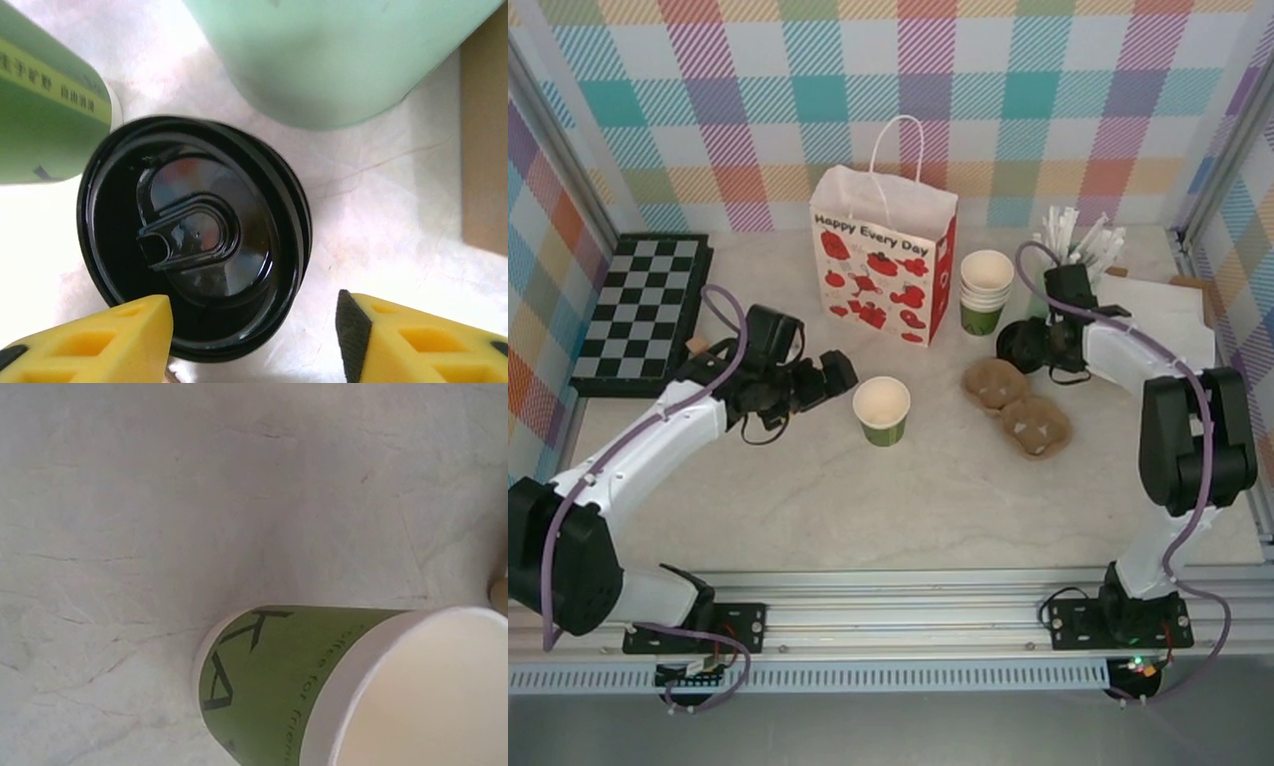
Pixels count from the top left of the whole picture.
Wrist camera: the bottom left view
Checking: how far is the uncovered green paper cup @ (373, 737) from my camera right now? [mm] Estimated at 210 mm.
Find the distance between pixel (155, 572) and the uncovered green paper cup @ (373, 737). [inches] The distance is about 4.2 in.
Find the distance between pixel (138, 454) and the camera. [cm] The depth is 21.7 cm.
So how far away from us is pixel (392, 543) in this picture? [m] Roughly 0.291 m.
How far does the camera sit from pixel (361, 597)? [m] Depth: 0.282 m.
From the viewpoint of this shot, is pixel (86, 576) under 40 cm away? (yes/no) yes
